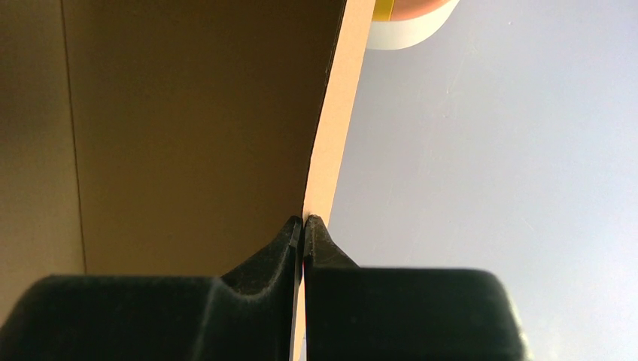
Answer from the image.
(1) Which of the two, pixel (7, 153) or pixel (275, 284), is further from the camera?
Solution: Probably pixel (7, 153).
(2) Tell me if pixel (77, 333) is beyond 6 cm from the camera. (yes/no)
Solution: No
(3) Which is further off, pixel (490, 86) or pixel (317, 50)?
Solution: Pixel (490, 86) is further.
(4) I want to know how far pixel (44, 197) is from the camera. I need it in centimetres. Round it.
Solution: Roughly 21 cm.
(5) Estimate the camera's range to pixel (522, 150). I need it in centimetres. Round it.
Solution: The camera is 55 cm from pixel (522, 150).
